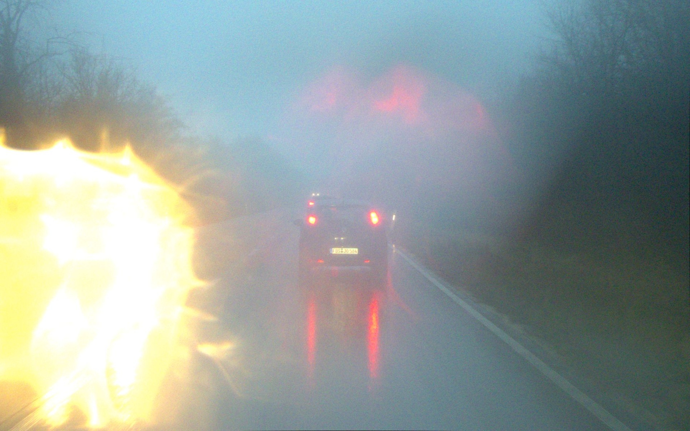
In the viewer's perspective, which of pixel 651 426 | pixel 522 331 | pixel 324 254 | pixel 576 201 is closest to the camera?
pixel 651 426

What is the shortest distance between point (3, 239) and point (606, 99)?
16868mm

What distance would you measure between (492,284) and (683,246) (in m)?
6.20

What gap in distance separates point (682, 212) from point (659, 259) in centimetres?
447

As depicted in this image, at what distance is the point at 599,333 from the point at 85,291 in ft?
39.5

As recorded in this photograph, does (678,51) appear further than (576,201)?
No

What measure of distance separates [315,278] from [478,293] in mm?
3859

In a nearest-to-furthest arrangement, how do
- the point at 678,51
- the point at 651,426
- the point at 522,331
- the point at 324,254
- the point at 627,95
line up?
1. the point at 651,426
2. the point at 522,331
3. the point at 324,254
4. the point at 678,51
5. the point at 627,95

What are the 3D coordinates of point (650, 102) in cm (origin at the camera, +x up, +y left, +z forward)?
(256, -728, 2910)

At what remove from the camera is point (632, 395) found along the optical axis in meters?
9.58

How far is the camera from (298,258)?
22.2 metres

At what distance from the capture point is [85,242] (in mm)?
22788

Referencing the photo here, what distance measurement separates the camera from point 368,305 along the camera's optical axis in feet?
72.3

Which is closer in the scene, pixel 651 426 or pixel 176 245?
pixel 651 426

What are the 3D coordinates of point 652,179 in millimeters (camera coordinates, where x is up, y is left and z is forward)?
(688, -6853, 27253)

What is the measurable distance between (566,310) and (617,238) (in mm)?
15037

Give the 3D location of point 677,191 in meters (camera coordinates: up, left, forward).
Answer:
(0.37, -6.34, 23.35)

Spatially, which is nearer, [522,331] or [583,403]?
[583,403]

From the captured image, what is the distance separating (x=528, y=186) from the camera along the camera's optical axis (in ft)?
134

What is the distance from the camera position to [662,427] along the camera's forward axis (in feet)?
27.2

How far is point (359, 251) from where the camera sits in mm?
22047

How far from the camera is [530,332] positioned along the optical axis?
14.3 metres

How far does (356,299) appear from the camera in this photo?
2199 centimetres
